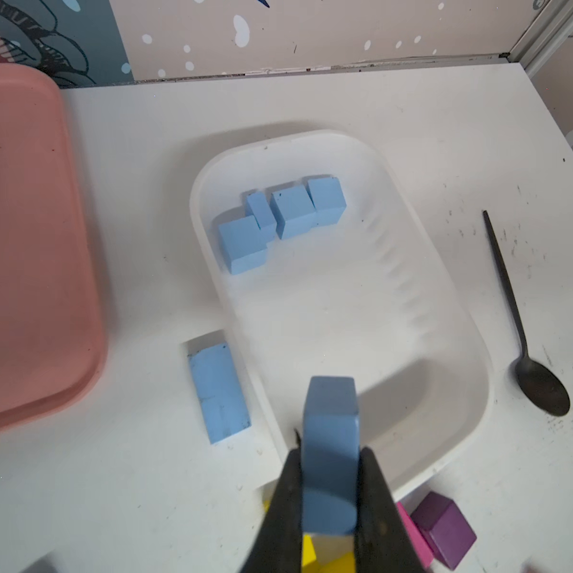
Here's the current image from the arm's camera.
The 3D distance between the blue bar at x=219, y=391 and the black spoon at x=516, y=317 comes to 29.2 cm.
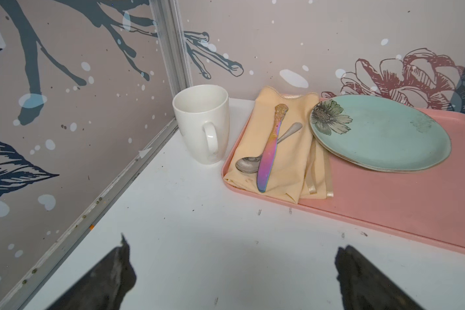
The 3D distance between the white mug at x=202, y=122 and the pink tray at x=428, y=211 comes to 29.5 cm.
